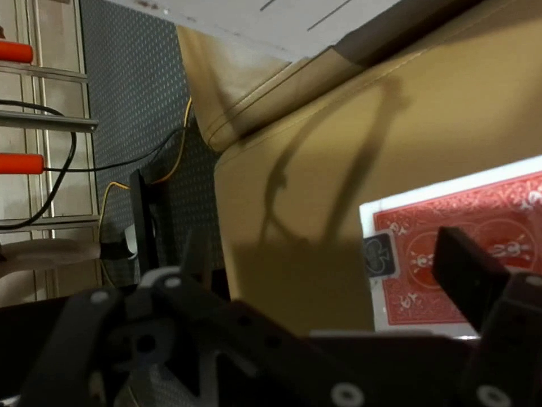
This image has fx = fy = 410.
The dark seal is approximately 14 millimeters in width.
The maximum extent of the dark seal is roughly 20 millimeters.
From the dark seal at [379, 255] to the sofa seat at [459, 118] it is 87 millimeters.
